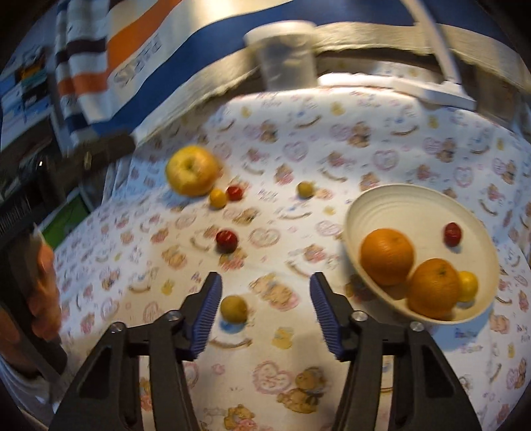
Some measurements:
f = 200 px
### To shift a zoomed-in viewing window from the big yellow apple at pixel [192, 169] over to the small orange fruit at pixel [386, 250], would the window move right or left?
Right.

### If a photographer sorted just the small orange fruit at pixel [386, 250] and the big yellow apple at pixel [192, 169] into near and far layers, would the big yellow apple at pixel [192, 169] go in the background or the foreground?
The background.

### If a hand at the photo's centre reaches for the small orange fruit at pixel [386, 250], does it go left or right?
Right.

### Assuming they are the same real size, which would fill more of this camera's frame, the small red fruit at pixel [225, 238] or the small orange fruit at pixel [386, 250]?
The small orange fruit.

